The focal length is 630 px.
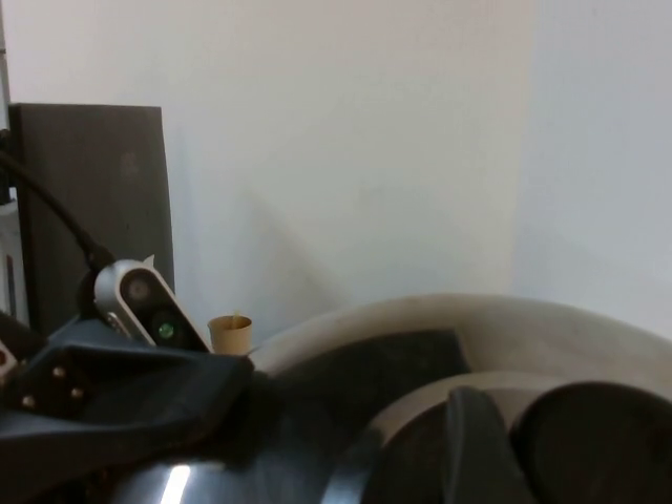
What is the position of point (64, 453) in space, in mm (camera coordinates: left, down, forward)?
(63, 44, 150)

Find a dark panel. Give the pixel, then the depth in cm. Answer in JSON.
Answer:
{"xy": [95, 200], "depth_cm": 58.7}

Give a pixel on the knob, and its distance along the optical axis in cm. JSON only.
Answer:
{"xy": [599, 442], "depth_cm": 10.8}

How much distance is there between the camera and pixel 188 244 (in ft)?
3.453

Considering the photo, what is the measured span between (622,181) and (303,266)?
1.617ft

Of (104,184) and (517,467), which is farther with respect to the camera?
(104,184)

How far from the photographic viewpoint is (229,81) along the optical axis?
97.1 centimetres

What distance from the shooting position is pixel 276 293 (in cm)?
107.8

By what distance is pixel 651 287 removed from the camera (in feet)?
2.627

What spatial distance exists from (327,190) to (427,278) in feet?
0.712

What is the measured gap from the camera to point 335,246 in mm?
1039

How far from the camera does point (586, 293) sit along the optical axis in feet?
2.880

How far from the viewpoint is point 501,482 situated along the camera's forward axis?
85 millimetres

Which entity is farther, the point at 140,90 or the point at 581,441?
the point at 140,90

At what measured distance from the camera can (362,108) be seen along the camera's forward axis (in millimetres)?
965

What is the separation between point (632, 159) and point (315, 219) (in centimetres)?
46.5

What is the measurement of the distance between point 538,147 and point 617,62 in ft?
0.518

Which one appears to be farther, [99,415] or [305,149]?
[305,149]

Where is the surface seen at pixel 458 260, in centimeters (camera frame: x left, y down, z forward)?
(-19.8, -0.8, 101.4)
